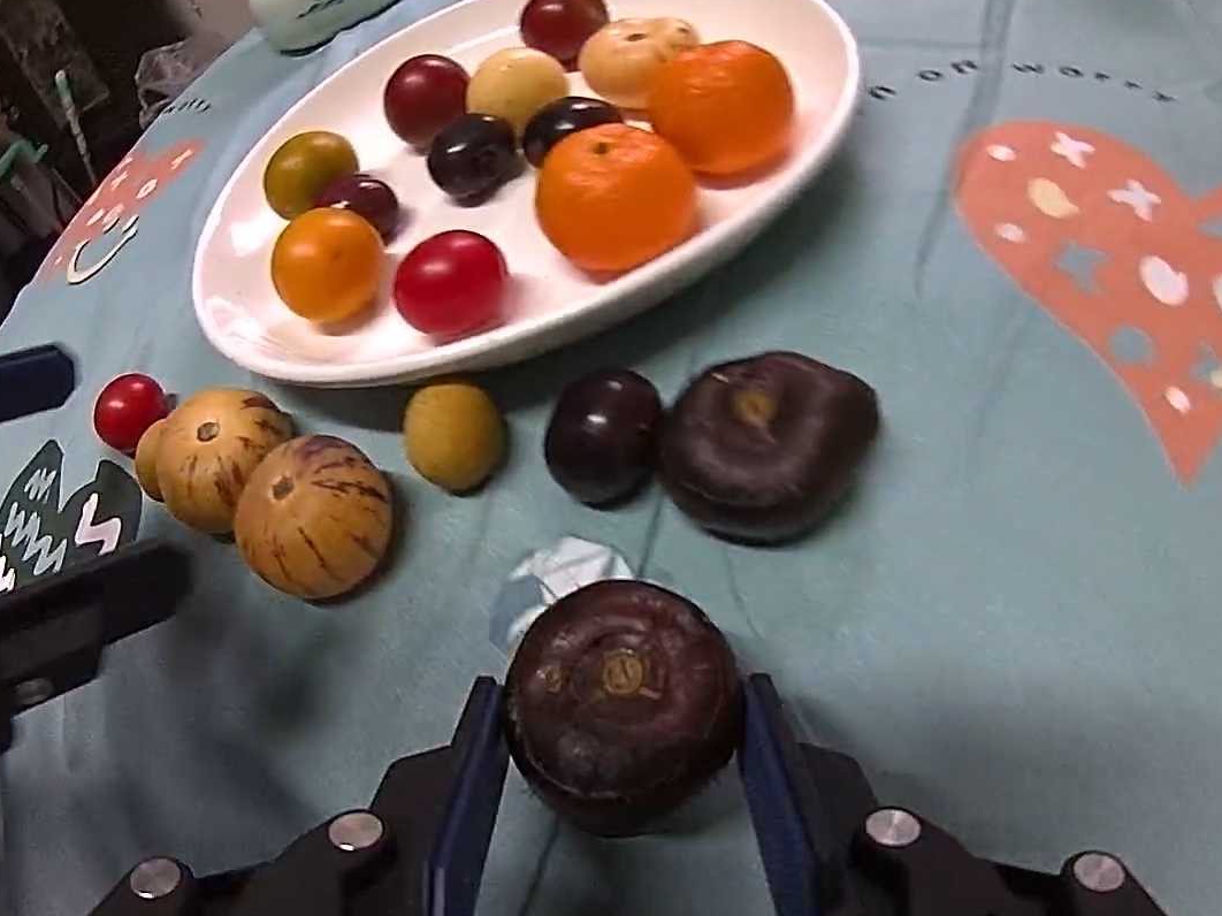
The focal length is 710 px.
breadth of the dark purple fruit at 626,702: 3.9cm.
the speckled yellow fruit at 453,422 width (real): 2.5cm.
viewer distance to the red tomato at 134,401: 21.7cm.
